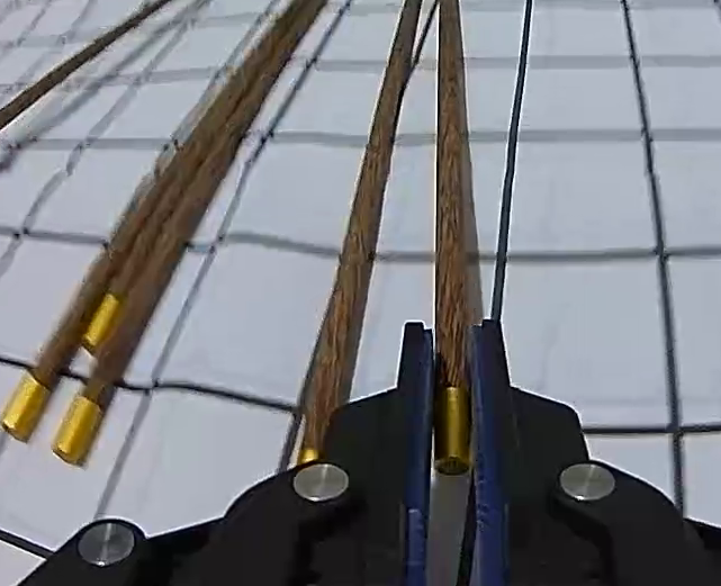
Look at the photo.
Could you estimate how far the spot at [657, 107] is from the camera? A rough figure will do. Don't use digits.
Twenty centimetres
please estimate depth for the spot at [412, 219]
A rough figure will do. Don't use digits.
Eighteen centimetres
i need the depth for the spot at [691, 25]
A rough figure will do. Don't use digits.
Twenty-two centimetres
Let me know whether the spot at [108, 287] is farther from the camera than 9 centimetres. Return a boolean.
True
